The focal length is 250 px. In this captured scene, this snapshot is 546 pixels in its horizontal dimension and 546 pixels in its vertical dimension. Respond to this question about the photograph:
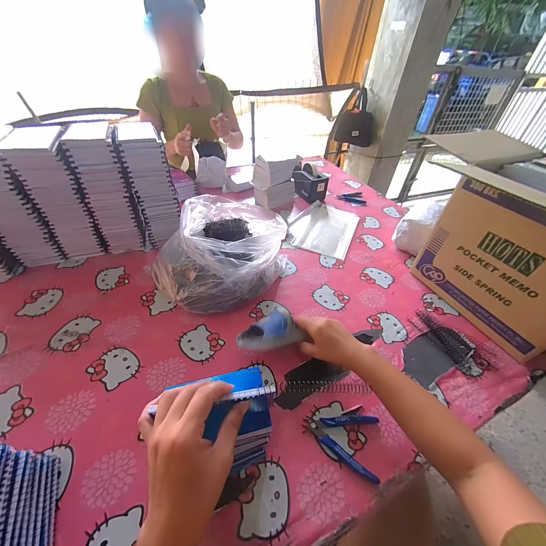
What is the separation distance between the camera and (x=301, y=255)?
74.1cm

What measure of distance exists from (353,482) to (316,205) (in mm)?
819

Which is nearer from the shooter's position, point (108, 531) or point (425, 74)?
point (108, 531)

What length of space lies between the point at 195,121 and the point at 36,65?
31.49 inches

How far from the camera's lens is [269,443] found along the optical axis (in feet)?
1.287

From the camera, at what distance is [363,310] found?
0.601 metres

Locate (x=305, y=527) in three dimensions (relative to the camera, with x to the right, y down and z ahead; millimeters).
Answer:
(42, 329, 325)

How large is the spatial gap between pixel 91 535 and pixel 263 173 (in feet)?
2.882

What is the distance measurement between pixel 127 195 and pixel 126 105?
126.3cm

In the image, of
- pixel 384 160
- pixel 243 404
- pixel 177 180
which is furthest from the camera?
pixel 384 160

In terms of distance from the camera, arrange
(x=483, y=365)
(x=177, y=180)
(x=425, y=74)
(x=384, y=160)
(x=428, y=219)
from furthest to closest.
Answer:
(x=384, y=160)
(x=425, y=74)
(x=177, y=180)
(x=428, y=219)
(x=483, y=365)

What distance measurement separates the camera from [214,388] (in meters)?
0.249

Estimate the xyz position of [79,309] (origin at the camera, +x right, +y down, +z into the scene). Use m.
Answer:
(-0.427, 0.081, 0.558)

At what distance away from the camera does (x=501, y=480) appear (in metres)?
0.276

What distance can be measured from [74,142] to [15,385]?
47.1cm

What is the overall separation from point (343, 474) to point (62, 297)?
673 mm

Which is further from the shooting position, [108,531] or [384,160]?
[384,160]

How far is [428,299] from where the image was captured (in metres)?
0.635

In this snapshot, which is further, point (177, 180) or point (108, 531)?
point (177, 180)

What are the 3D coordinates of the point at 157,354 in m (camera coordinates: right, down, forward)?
(-0.225, 0.158, 0.490)

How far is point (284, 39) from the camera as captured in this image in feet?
5.435

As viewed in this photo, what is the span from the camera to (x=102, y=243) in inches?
26.68

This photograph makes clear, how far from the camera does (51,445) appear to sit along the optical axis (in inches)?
14.78
